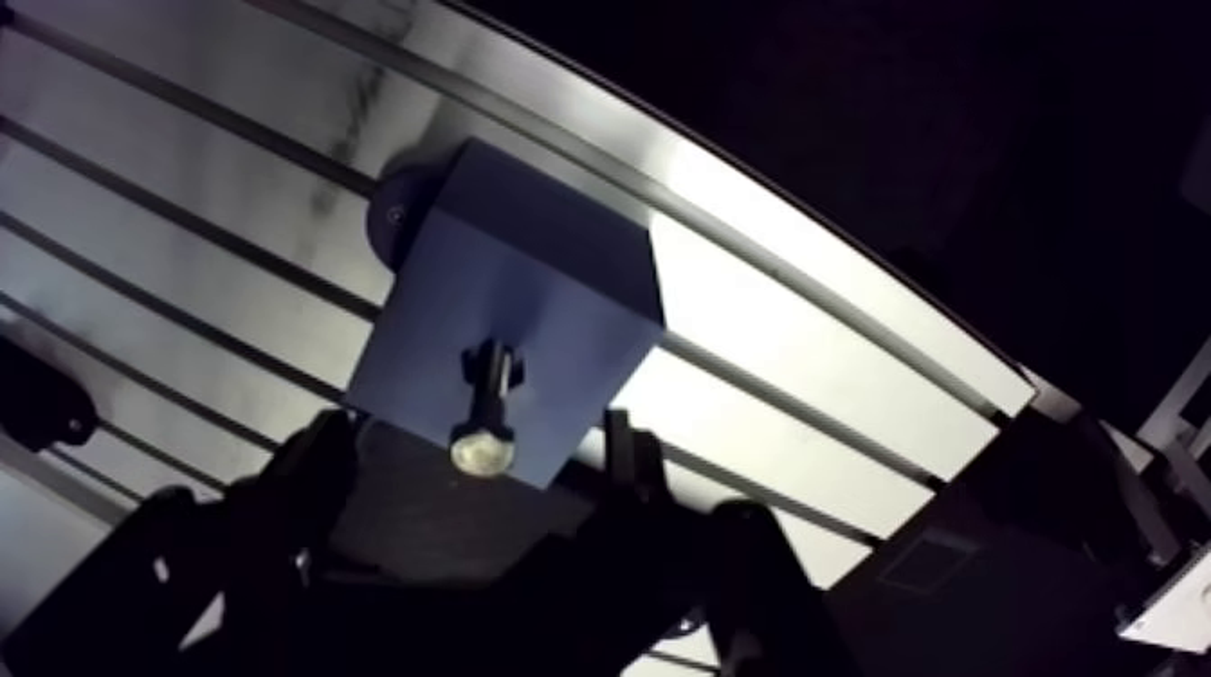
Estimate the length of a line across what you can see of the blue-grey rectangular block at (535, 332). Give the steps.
Physical size ≈ 7.3 cm
Edge pixels: (400, 265), (626, 378)
Apparent size = √((626 − 400)² + (378 − 265)²) = 253 px
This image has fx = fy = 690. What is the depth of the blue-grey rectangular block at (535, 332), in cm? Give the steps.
Depth = focal length × physical size / apparent size = 690 × 7.3 / 253 = 19.9 cm
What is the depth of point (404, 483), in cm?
32.0
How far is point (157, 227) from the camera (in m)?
0.25
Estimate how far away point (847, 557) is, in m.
0.36
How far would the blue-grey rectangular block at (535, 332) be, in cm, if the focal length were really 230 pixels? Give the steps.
Depth = focal length × physical size / apparent size = 230 × 7.3 / 253 = 6.6 cm
